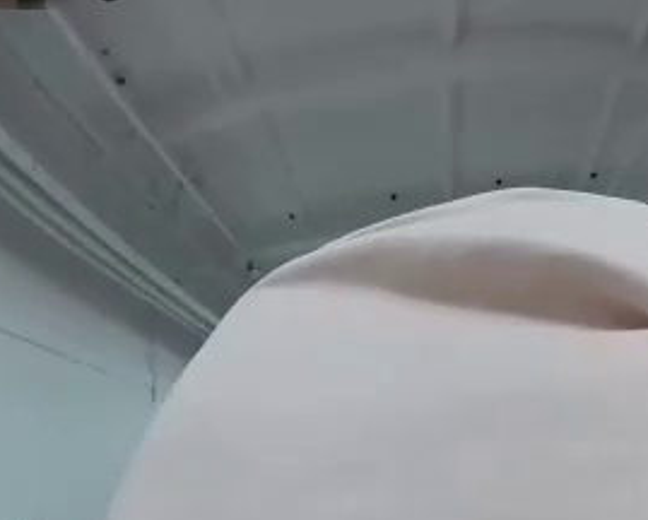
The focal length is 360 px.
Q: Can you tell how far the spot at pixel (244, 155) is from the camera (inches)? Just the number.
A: 125.2
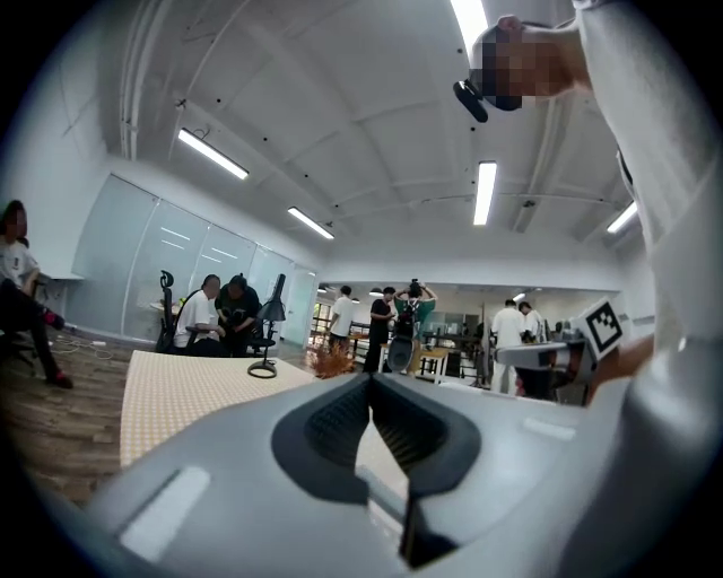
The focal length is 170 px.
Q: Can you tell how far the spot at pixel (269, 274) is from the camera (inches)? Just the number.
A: 140.2
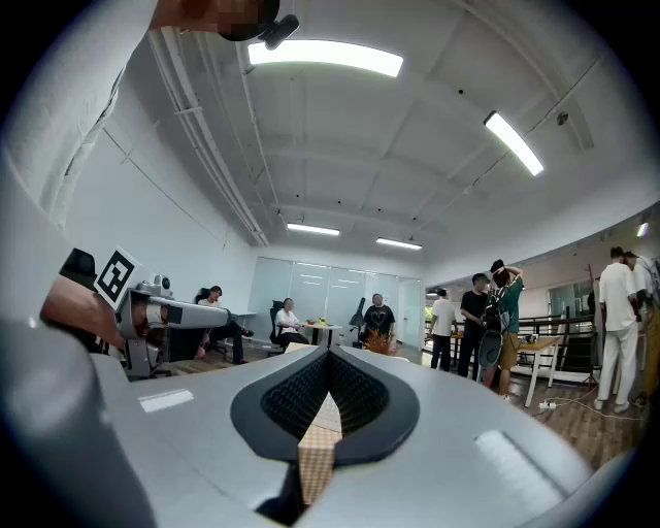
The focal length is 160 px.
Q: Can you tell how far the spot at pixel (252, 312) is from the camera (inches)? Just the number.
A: 146.4
